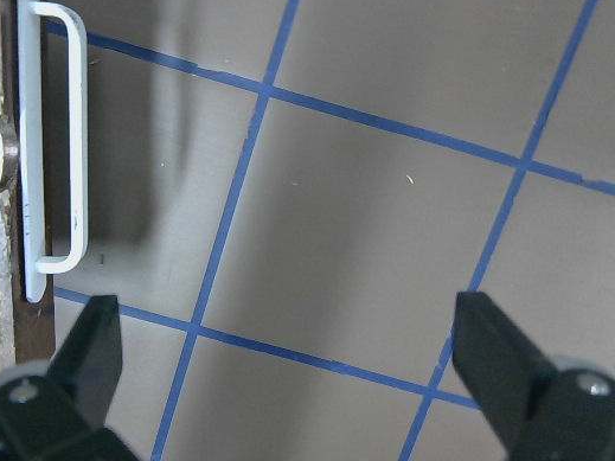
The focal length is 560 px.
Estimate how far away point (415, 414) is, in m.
0.545
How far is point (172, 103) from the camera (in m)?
0.487
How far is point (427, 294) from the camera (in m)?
0.518
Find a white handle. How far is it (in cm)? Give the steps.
Pixel: (39, 264)
Endpoints: (51, 2), (55, 272)
Span in the image = √((55 − 51)² + (272 − 2)²) = 270 px
Actual span ≈ 16.3 cm
Depth = focal length × actual span / span in the image = 560 × 16.3 / 270 = 33.8 cm
